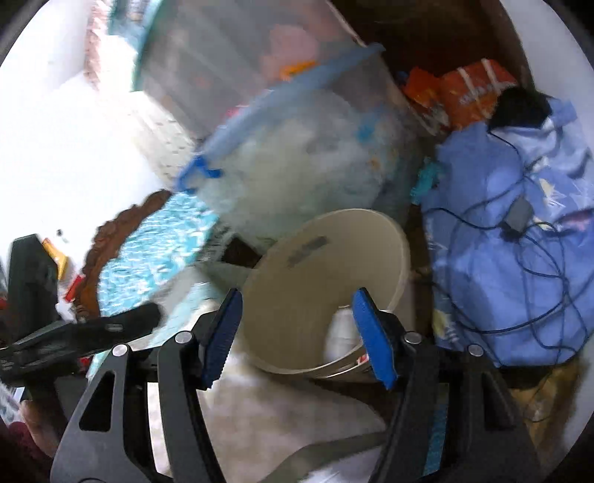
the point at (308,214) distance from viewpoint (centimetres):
35.1
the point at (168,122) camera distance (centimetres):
130.4
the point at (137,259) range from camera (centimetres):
159.9
